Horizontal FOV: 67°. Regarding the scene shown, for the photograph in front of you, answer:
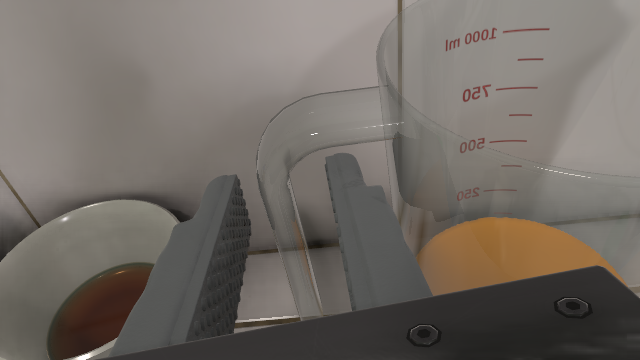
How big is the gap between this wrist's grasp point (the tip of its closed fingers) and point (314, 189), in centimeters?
7.3

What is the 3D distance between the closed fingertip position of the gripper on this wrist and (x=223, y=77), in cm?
6.4

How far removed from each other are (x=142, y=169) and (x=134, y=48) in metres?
0.067

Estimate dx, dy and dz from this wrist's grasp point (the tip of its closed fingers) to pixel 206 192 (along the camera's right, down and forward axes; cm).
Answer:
(-2.7, -0.1, -1.8)

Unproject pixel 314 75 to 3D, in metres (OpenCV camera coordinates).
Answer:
(-0.002, -0.046, 0.212)

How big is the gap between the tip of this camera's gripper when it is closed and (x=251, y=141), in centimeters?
5.9

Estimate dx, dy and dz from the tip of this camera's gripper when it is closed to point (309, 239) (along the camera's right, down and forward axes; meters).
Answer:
(0.006, 0.030, 0.098)

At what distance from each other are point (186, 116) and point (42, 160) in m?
0.079

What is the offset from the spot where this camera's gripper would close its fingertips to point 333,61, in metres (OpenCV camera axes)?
(0.018, -0.056, 0.023)

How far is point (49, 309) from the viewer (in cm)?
24.7

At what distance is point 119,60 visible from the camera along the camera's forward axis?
20.5 centimetres

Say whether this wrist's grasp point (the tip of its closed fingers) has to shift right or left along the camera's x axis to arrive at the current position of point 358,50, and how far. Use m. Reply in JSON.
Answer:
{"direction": "right", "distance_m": 0.029}

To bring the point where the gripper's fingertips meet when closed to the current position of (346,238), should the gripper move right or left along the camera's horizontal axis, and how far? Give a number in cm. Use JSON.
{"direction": "right", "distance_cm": 1.9}

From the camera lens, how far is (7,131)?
227 millimetres

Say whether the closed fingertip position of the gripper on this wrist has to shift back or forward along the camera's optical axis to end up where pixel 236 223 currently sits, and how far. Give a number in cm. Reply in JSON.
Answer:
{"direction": "back", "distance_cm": 2.4}

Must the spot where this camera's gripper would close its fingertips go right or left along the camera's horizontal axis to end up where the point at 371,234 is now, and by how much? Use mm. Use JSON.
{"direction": "right", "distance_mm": 25}

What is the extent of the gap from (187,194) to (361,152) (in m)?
0.095

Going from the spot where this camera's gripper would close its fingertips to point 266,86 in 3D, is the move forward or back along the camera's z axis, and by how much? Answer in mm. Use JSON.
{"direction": "forward", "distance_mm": 30}

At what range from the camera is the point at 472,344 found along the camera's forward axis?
64 mm

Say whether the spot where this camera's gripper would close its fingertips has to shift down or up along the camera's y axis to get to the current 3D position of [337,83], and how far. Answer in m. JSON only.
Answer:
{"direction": "up", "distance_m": 0.048}
